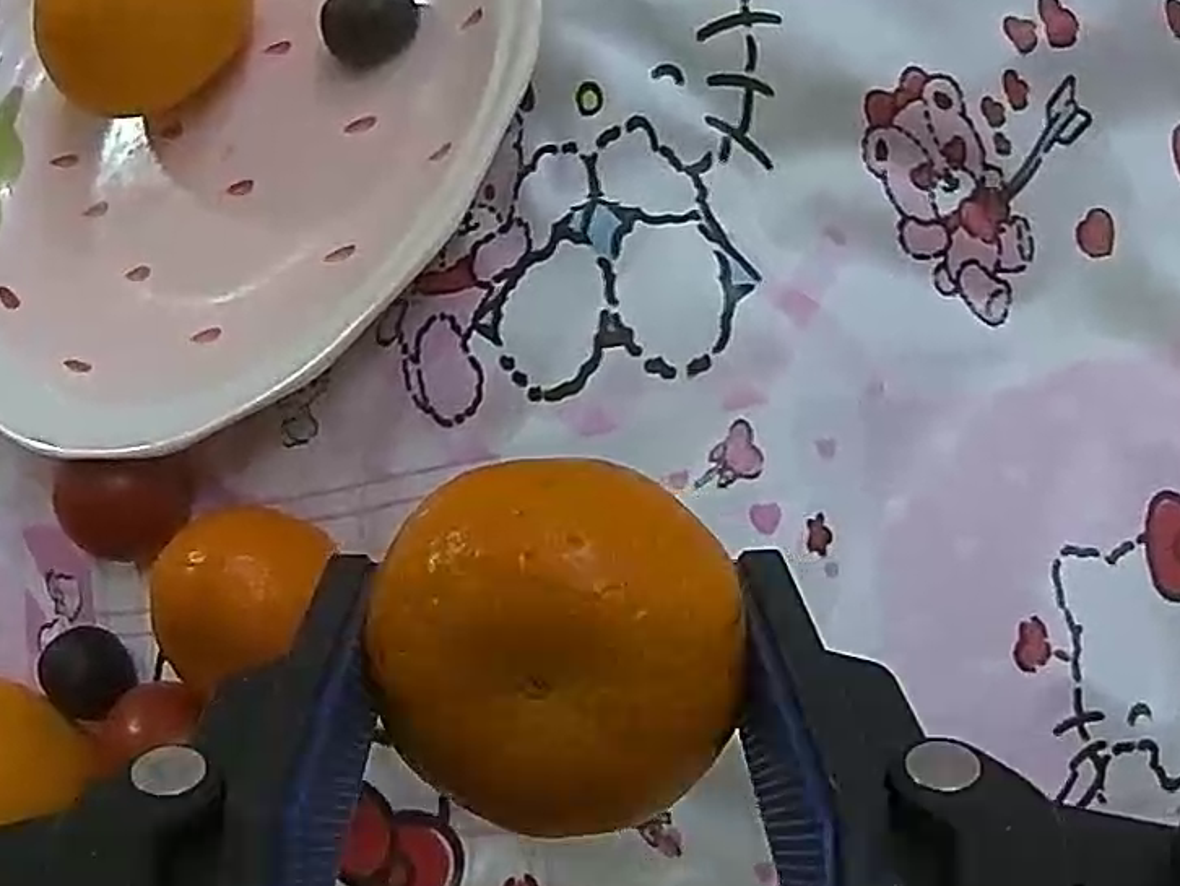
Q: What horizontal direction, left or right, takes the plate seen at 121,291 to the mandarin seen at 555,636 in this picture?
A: right
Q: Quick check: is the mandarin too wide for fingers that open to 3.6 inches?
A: nope
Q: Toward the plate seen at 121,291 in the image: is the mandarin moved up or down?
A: up
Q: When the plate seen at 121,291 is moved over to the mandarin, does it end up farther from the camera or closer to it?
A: closer
